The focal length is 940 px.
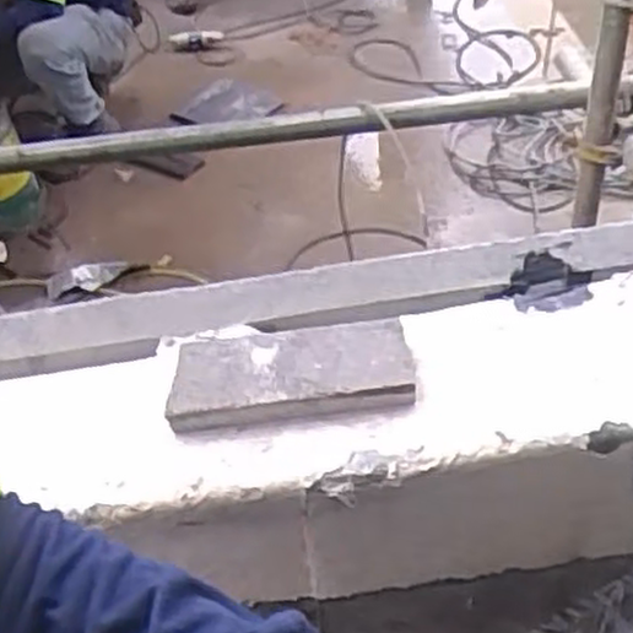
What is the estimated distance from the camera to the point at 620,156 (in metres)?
1.758

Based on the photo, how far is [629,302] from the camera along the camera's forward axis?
62.8cm

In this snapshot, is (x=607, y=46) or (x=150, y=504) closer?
(x=150, y=504)

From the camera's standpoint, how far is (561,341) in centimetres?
61.0

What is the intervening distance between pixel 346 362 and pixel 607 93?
127.1cm

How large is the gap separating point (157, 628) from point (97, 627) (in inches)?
1.02

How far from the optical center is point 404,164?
2905 millimetres

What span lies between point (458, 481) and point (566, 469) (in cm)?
6.4

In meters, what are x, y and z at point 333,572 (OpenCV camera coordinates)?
(0.011, 0.164, 0.593)

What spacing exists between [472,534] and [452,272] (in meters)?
0.178

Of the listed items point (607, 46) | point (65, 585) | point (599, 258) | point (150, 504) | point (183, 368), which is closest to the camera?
point (65, 585)

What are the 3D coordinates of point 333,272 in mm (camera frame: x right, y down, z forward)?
(11, -29, 644)

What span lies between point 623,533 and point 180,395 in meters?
0.299

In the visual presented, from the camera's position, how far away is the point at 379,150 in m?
2.948

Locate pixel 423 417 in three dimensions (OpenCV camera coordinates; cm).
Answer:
(6.5, 6.1, 56.4)

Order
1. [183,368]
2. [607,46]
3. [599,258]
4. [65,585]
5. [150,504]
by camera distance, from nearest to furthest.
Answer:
[65,585], [150,504], [183,368], [599,258], [607,46]

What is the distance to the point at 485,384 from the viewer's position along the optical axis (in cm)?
58.2

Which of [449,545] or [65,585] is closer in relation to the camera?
[65,585]

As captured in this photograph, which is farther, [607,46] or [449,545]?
[607,46]

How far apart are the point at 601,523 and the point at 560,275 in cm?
17.0

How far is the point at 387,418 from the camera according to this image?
565mm

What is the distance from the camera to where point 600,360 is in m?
0.591

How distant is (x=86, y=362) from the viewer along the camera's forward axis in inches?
24.77
